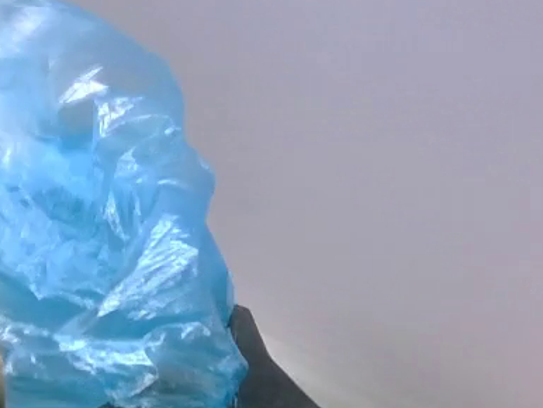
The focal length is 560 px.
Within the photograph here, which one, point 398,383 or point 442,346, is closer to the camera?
point 442,346

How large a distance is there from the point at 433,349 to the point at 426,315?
0.155ft

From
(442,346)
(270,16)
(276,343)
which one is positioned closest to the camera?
(270,16)

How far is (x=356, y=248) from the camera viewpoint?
53.5cm

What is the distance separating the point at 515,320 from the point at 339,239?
0.563 ft

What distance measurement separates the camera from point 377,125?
45.1 cm

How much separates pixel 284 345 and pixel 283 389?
24.40 inches

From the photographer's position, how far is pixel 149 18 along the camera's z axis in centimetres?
49.5

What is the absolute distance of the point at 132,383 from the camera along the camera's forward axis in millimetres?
86

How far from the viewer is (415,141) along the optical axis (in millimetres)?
441

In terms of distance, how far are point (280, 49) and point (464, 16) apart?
0.467 feet

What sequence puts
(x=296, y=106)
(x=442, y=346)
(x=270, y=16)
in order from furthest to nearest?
(x=442, y=346) → (x=296, y=106) → (x=270, y=16)

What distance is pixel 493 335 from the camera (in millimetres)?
511

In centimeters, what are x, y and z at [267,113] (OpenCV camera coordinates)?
(-0.4, -7.9, 49.5)

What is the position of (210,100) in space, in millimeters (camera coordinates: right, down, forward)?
(-57, -94, 516)

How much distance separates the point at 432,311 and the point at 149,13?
0.378 m

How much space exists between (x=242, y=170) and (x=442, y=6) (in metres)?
0.240

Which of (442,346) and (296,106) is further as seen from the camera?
(442,346)

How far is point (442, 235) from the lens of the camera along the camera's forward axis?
1.567ft

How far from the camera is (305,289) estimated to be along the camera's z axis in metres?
0.606

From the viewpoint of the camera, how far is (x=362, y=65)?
1.405 feet

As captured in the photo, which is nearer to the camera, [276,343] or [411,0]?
[411,0]

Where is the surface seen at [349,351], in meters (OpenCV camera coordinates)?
(0.090, 0.170, 0.631)
